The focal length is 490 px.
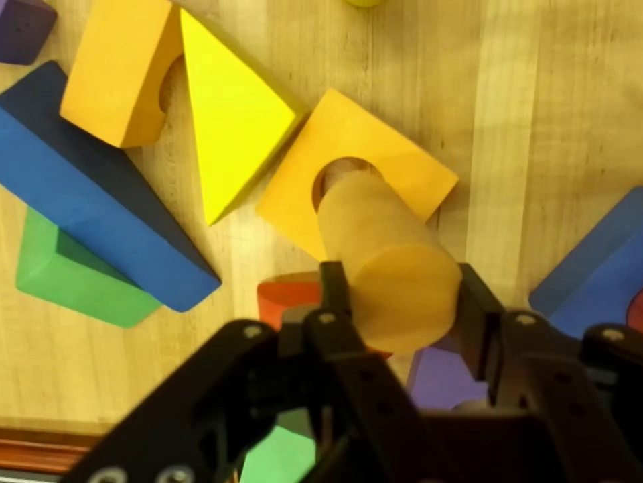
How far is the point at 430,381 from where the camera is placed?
242 millimetres

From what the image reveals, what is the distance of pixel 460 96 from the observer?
0.803ft

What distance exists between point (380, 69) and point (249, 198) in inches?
3.91

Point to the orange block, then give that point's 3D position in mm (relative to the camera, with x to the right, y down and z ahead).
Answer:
(406,163), at (40, -37, 234)

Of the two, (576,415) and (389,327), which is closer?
(576,415)

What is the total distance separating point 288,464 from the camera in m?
0.27

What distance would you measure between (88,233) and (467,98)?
8.28 inches

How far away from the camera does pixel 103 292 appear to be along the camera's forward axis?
0.28 metres

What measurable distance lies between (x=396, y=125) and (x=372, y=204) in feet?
0.29

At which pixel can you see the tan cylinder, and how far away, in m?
[372,218], 0.170 m

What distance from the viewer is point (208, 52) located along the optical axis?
0.744 ft

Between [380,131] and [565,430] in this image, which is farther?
[380,131]

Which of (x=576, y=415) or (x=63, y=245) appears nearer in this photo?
(x=576, y=415)

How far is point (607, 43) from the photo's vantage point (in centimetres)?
22.7

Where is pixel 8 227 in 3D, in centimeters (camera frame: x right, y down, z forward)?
(-20.8, -0.9, 32.1)

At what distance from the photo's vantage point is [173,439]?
8.4cm

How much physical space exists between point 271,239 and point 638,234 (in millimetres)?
178

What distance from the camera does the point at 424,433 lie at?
79 millimetres

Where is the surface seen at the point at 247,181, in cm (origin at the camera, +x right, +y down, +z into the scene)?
(-3.6, -2.9, 23.8)
